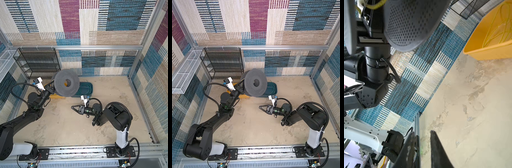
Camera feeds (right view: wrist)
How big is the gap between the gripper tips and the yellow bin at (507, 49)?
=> It measures 24.2 cm.
